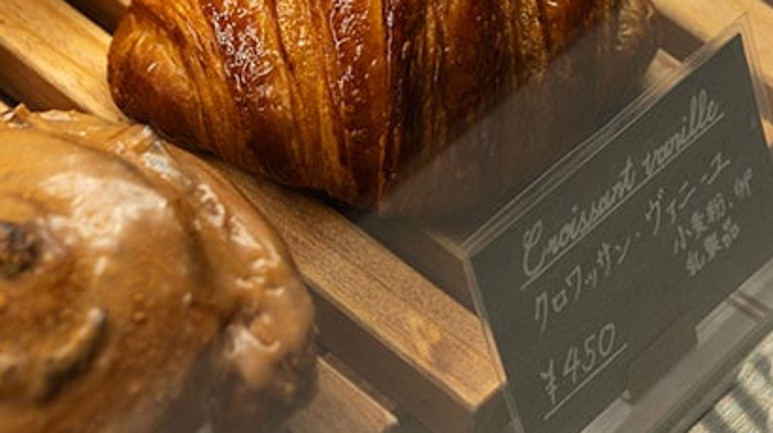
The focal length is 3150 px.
The price tag at (626, 247) lies at roughly 67.7cm from the camera.
From the spot at (457, 4) to the croissant at (387, 31) it is 1.9cm.
Relative to the camera, the spot at (493, 130) sits at a depth of 71.8cm.
The image puts the croissant at (387, 31) at a depth of 73.6cm.
In camera coordinates, the spot at (457, 4) has a depth of 74.3cm.
The z-distance from the camera to the spot at (170, 300) is 66.5cm.
The camera's distance to the spot at (17, 57) comes out to 79.6cm.
